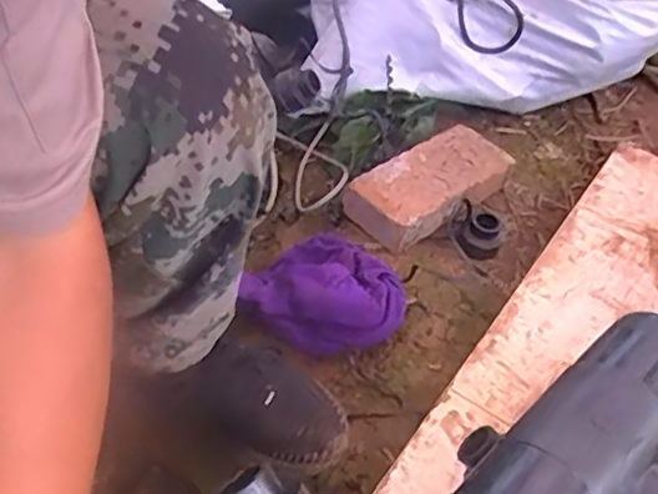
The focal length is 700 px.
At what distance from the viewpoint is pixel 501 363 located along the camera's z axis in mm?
786

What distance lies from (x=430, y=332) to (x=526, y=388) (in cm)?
12.8

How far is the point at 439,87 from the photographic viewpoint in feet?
3.346

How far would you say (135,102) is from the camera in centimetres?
33.8

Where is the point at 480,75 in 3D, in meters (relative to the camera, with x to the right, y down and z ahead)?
(0.220, -0.249, 1.012)

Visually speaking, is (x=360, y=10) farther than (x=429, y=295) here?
Yes

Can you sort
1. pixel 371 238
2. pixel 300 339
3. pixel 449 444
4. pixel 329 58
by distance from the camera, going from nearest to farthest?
pixel 449 444 → pixel 300 339 → pixel 371 238 → pixel 329 58

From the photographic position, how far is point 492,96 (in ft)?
3.348

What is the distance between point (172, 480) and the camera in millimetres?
694

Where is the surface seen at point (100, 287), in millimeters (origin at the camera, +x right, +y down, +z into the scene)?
(-117, 21, 356)

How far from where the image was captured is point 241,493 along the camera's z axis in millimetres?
382

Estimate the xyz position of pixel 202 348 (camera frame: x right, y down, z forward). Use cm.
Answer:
(-12.0, 9.7, 66.4)

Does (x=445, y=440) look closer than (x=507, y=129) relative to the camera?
Yes

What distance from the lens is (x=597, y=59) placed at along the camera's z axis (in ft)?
3.286

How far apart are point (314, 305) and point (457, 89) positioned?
0.412m

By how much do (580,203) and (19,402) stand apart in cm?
82.6

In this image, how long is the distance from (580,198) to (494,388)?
361 millimetres

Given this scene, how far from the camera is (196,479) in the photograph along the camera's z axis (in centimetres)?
69.3

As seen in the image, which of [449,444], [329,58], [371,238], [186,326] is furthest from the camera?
[329,58]

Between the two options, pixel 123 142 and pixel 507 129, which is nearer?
pixel 123 142

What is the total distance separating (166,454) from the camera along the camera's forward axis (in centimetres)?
70.6

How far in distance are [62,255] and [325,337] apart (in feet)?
1.606

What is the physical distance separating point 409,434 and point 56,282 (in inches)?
19.64
